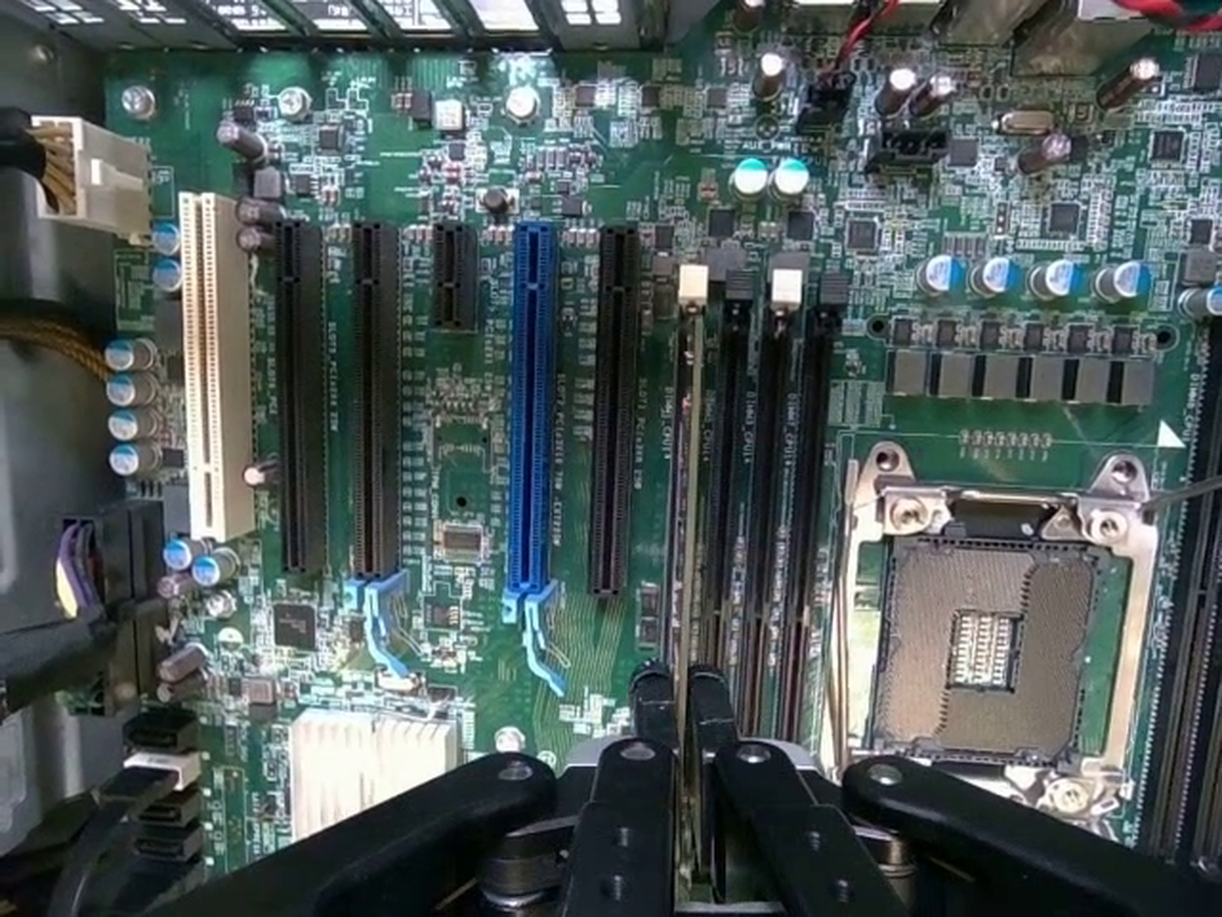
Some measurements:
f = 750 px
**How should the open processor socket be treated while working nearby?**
Avoid touching or dropping anything onto its exposed contacts, since they are delicate and bend easily.

**What's the minimum gripper opening that fits around the empty processor socket at [984, 633], in inches? Roughly is fine. Write numbers in words.**
Two inches.

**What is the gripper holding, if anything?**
The gripper is holding a thin, upright board between its fingers, lined up with one of the memory slots.

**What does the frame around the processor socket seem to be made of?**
It seems to be made of silvery metal.

